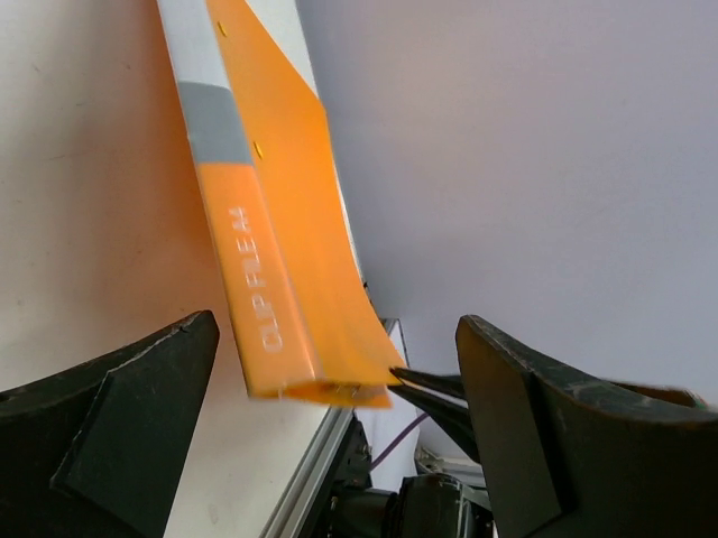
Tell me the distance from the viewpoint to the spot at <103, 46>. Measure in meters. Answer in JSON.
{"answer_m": 0.22}
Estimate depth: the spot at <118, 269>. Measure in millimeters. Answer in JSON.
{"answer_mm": 226}
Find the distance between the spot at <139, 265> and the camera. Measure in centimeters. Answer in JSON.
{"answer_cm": 24}
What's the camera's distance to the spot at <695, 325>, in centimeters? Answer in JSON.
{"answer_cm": 51}
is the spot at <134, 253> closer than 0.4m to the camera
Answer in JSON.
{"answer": true}
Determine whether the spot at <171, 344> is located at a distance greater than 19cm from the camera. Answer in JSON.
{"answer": false}
